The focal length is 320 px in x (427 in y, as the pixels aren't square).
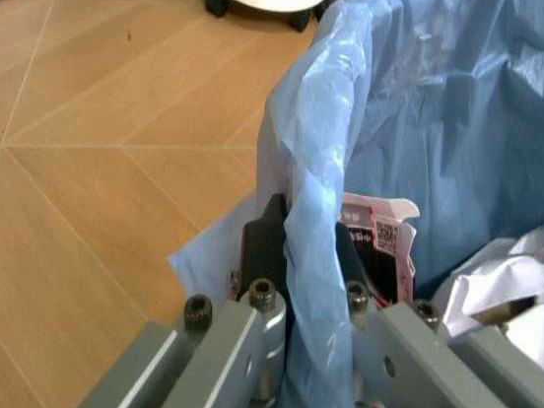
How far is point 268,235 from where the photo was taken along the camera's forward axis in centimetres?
10.9

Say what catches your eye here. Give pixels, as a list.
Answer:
- red-and-white carton (380, 246)
- bin (315, 223)

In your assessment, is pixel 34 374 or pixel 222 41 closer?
pixel 34 374

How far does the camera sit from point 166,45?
30.36 inches

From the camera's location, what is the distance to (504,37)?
16.2 centimetres

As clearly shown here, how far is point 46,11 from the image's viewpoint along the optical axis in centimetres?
75.4

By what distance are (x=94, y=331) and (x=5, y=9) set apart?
0.66m

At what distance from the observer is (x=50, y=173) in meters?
0.55

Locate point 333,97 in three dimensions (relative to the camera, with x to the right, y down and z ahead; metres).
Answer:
(0.019, -0.025, 0.102)

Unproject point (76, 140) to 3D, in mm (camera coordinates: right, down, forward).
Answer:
(-371, -90, 595)

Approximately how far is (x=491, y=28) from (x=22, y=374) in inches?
21.74

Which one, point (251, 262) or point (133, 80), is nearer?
point (251, 262)

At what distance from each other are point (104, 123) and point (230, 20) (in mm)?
412

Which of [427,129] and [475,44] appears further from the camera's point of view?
[427,129]

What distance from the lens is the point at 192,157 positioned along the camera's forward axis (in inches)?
24.64

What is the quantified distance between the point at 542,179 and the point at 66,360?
524 mm

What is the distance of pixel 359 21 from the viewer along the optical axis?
0.12 m

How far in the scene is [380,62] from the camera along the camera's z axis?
6.28 inches
